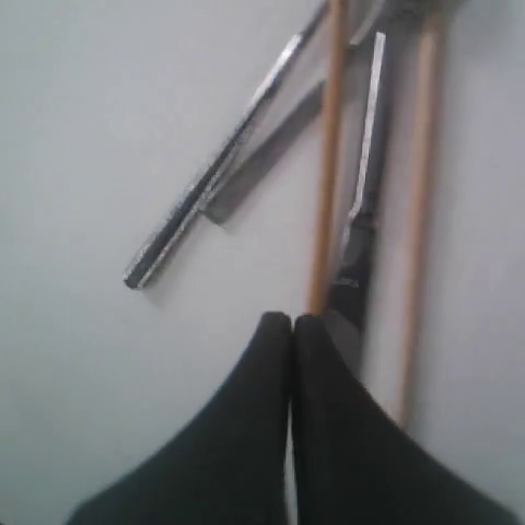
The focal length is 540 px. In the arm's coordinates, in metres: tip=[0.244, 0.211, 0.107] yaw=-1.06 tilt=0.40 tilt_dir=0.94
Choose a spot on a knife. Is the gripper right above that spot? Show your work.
Knife: pixel (370, 165)
Going straight down, the gripper lands at: (333, 318)
Gap right in the image ≈ 0.013 m
Gap up in the image ≈ 0.063 m
Image right, in the arm's axes = (cos(yaw), sin(yaw)) = (cos(-1.06), sin(-1.06)) = (0.489, -0.872)
Image up, in the arm's axes = (-sin(yaw), cos(yaw)) = (0.872, 0.489)
Move = gap right × image right + gap up × image up = 0.013 × (0.489, -0.872) + 0.063 × (0.872, 0.489) = (0.061, 0.019) m
New position = tip + move = (0.244, 0.211) + (0.061, 0.019) = (0.305, 0.230) m
Length of the move = √(0.061² + 0.019²) = 0.064 m
Lined up (within 0.02 m)? 0.064 ≥ 0.02, so no
